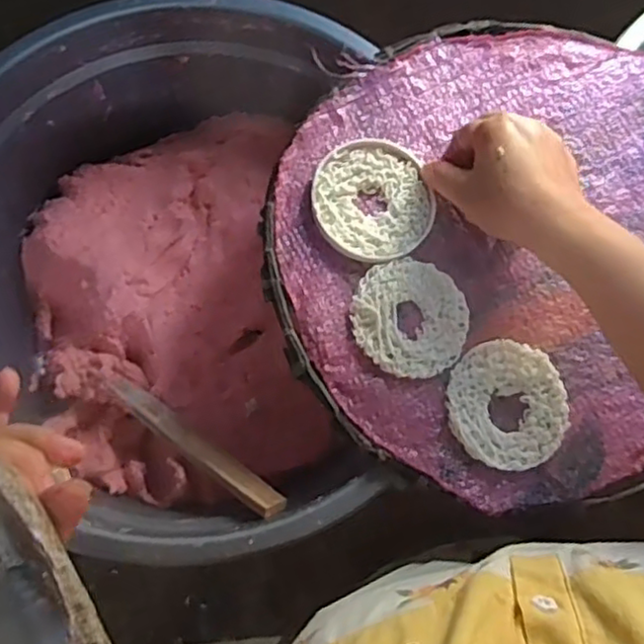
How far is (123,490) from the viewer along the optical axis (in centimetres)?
51.2

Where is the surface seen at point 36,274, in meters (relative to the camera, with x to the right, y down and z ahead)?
(-0.258, -0.043, 0.608)

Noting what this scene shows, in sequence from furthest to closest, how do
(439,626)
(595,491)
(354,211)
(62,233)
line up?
1. (62,233)
2. (354,211)
3. (595,491)
4. (439,626)

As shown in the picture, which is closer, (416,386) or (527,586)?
(527,586)

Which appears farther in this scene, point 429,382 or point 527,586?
point 429,382

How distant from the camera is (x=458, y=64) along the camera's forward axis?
19.89 inches

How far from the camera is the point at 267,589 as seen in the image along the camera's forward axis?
56.7cm

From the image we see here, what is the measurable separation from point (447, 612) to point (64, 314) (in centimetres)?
43.6

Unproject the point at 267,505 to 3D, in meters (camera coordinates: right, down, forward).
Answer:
(-0.036, 0.121, 0.447)

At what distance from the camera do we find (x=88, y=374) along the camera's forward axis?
56.8cm

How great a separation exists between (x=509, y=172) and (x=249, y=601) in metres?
0.40

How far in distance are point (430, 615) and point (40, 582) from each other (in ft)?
0.60

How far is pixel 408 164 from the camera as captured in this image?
47.9 cm

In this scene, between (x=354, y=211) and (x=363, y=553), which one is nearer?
(x=354, y=211)

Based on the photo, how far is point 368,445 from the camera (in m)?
0.42

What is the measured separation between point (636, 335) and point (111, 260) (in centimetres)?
41.8

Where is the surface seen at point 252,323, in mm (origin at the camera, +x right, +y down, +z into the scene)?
(-59, 1, 571)

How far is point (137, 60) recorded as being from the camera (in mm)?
553

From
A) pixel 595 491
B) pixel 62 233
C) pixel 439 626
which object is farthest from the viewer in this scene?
pixel 62 233

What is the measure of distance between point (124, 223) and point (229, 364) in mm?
156

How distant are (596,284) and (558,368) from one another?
0.09m

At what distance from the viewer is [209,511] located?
515 millimetres

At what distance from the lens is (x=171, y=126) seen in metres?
0.63
